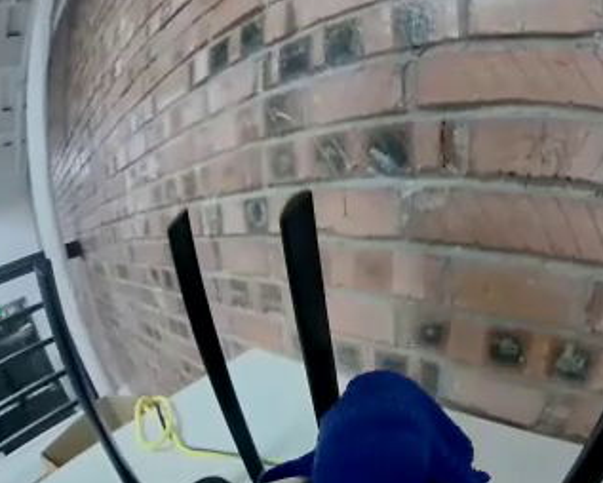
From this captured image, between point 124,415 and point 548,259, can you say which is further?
point 124,415

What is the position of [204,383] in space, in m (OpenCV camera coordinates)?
(-0.146, 0.190, 0.377)

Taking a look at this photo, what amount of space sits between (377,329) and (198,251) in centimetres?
36.8

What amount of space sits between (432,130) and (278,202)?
0.203 m

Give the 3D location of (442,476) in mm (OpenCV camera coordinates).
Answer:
(45, 77, 67)

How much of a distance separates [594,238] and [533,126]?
10.2 cm

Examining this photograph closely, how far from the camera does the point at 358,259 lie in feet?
1.025

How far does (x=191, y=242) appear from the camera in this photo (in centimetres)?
15.7

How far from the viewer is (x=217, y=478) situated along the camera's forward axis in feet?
0.549

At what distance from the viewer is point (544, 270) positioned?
186 millimetres

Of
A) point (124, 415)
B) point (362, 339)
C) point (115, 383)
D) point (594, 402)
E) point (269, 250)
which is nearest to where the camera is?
point (594, 402)

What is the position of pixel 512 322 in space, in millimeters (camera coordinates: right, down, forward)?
(187, 63, 205)

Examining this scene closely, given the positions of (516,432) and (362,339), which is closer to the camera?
(516,432)

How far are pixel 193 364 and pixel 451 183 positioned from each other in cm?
70.6

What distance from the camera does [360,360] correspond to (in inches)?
13.00

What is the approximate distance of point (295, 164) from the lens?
1.161ft

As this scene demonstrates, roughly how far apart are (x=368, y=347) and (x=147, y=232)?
1.977 feet

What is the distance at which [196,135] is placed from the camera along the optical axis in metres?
0.488

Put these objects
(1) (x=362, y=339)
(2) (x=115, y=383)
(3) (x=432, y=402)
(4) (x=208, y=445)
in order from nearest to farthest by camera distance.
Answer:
(3) (x=432, y=402)
(4) (x=208, y=445)
(1) (x=362, y=339)
(2) (x=115, y=383)

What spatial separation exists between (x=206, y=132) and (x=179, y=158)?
0.097 meters

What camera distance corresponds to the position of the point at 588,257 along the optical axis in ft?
0.525

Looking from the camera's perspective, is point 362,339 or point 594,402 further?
point 362,339

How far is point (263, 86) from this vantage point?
1.231ft
